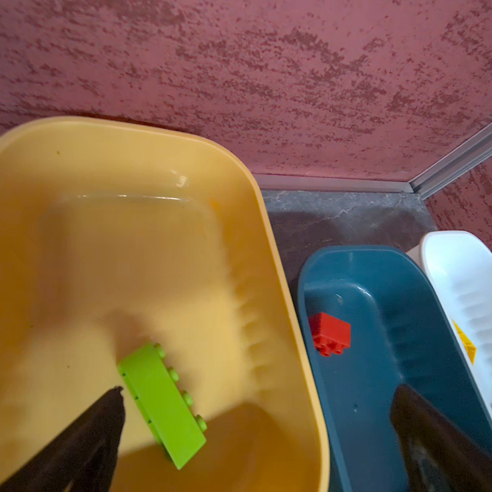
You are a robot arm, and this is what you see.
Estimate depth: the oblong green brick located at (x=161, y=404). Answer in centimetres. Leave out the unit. 15.6
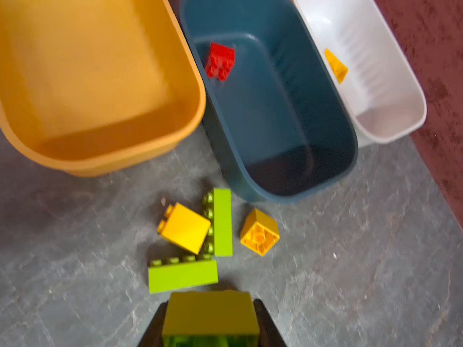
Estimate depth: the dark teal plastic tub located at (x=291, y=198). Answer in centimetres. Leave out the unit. 21.9
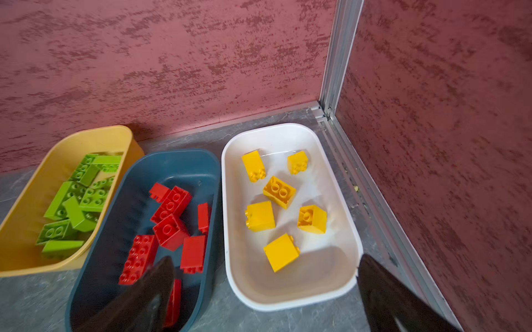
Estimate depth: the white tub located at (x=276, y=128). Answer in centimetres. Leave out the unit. 33.5
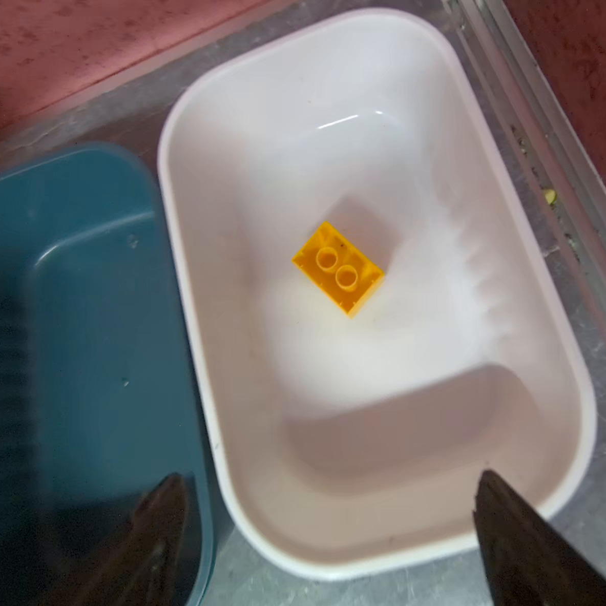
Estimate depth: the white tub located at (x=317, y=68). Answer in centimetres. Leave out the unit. 20.6
